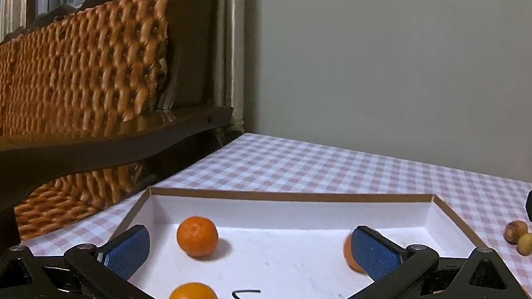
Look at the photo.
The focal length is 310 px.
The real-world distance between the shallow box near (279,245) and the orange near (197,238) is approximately 8.4 centimeters.
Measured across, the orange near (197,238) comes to 3.8 centimeters.
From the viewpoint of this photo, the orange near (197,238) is 26.1 centimeters away.
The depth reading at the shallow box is 29.4 centimeters.
